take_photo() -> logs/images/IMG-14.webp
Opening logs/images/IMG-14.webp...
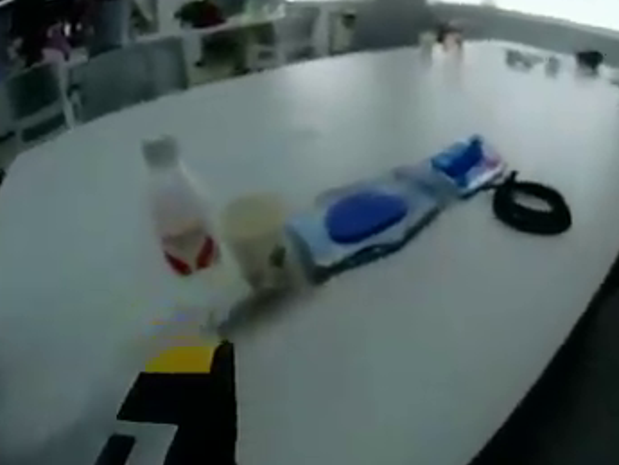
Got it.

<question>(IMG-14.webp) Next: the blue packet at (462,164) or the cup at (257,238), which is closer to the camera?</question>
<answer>The closer one is the cup.</answer>
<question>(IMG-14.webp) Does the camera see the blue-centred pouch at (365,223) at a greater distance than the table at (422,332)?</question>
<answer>Yes</answer>
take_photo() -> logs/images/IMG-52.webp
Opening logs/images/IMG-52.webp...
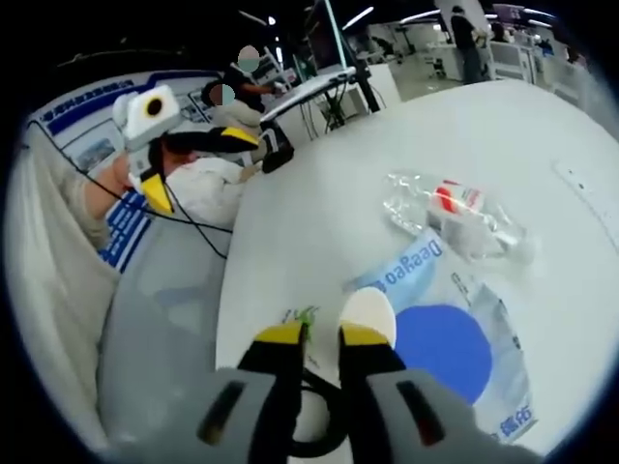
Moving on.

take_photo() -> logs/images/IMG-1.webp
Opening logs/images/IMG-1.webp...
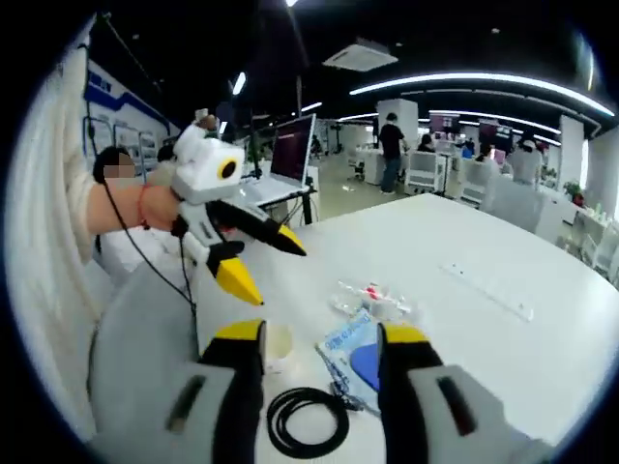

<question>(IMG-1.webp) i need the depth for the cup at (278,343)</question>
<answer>Estimated at 9.0 inches.</answer>
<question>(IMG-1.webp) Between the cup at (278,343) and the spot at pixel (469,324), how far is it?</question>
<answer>Around 13.6 inches.</answer>
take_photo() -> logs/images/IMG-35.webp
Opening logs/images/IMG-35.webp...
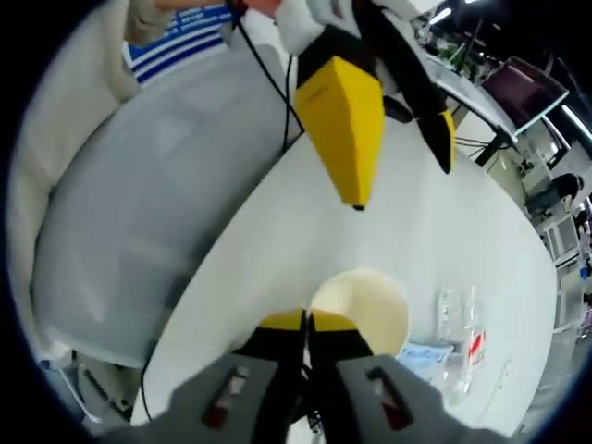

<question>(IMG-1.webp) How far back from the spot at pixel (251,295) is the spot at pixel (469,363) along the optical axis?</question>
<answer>Roughly 2.0 inches.</answer>
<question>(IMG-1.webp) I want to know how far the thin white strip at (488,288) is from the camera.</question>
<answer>Somewhere near 13.7 inches.</answer>
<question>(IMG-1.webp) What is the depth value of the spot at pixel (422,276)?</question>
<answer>Around 17.1 inches.</answer>
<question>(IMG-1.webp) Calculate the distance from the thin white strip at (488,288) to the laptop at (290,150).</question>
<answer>Estimated: 29.8 inches.</answer>
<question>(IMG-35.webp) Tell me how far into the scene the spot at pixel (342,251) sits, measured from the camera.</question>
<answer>Close to 8.5 inches.</answer>
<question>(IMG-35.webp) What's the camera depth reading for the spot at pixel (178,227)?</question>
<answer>Its depth is about 7.9 inches.</answer>
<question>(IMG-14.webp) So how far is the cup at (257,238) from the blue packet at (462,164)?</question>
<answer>Roughly 13.6 inches.</answer>
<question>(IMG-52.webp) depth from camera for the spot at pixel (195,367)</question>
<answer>8.7 inches, roughly.</answer>
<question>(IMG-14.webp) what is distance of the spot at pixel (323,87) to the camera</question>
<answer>It's 39.3 inches away.</answer>
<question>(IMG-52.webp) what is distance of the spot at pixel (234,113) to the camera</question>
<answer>It's about 50.1 inches away.</answer>
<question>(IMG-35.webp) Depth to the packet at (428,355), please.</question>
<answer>Estimated at 5.8 inches.</answer>
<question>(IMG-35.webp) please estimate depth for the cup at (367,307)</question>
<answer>Depth: 4.4 inches.</answer>
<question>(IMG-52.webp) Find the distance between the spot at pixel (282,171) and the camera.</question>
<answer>19.0 inches or so.</answer>
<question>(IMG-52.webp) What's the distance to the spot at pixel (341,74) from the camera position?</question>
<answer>14.2 inches, roughly.</answer>
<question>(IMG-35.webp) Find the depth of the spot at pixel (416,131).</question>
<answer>It's 13.7 inches away.</answer>
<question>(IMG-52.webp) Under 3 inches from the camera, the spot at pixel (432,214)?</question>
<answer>No</answer>
